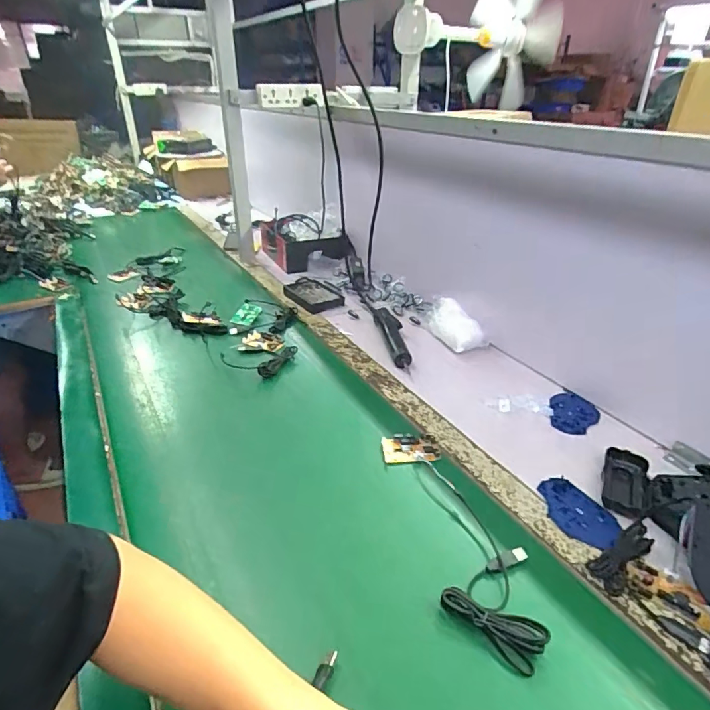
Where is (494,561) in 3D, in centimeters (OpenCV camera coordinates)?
(15.0, 22.3, 50.4)

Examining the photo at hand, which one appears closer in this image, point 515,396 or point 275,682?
point 275,682

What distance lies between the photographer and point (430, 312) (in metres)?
1.021

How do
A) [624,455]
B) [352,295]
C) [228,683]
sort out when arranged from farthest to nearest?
[352,295]
[624,455]
[228,683]

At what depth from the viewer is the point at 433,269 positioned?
1.345 meters

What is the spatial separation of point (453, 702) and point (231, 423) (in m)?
0.474

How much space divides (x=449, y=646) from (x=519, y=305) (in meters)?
0.870

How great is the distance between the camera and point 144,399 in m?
0.780

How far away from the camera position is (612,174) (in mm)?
689

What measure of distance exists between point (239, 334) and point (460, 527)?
62.3 cm

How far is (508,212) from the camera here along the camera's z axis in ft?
3.193

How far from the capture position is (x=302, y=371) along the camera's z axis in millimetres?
862

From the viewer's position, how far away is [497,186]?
93.5 centimetres

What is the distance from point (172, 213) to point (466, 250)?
155.4cm

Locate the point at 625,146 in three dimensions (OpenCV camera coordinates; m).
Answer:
(0.376, -0.290, 0.649)

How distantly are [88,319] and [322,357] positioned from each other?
592 mm

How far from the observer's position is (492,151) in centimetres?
86.8

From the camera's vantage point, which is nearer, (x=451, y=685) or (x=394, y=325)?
(x=451, y=685)

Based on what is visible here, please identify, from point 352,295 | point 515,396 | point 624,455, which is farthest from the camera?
point 352,295

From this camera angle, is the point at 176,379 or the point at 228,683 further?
the point at 176,379

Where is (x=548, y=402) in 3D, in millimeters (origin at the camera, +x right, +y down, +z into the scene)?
(325, 80, 784)

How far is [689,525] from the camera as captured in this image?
1.689 feet

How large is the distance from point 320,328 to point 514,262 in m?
0.481
